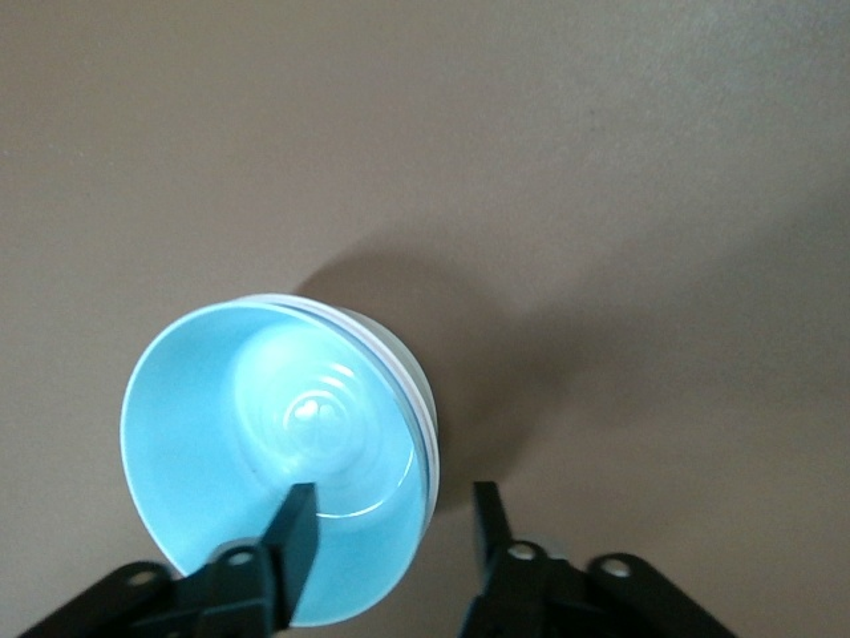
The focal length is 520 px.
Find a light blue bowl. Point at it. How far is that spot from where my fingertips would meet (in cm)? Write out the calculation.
Where the fingertips would meet: at (394, 508), depth ≈ 16.4 cm
Light blue bowl: at (260, 395), depth ≈ 21.4 cm
Forward = object depth − fingertip depth = 21.4 − 16.4 = 5.0 cm
Right of the fingertips ≈ -5.9 cm
Down from the fingertips ≈ -2.9 cm
Distance = √(forward² + right² + down²) = √(5.0² + (-5.9)² + (-2.9)²) = 8.3 cm
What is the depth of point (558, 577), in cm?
11.1
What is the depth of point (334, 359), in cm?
20.6
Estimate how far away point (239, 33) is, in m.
0.209
